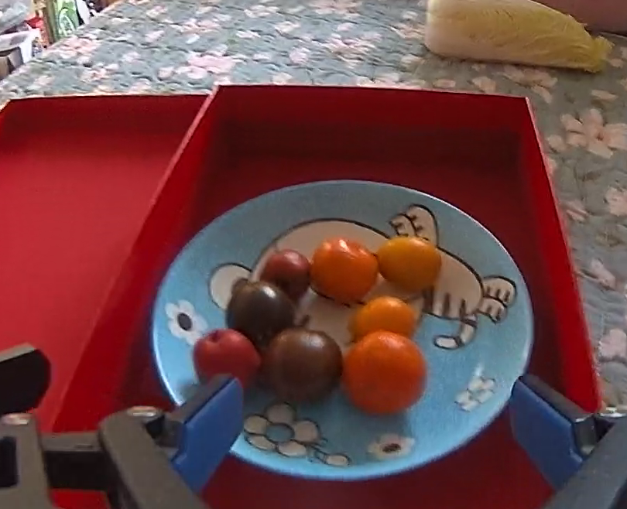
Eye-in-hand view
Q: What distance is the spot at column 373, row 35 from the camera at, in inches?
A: Somewhere near 24.6 in.
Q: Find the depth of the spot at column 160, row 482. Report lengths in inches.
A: About 2.8 in from the camera.
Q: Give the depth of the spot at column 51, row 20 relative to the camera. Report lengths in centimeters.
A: That's 142.3 cm.
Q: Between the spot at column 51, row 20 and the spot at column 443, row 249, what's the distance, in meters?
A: Roughly 1.512 m in a straight line.
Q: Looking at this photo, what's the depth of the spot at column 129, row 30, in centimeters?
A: That's 67.3 cm.
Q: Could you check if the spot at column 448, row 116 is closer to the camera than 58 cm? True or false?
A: True
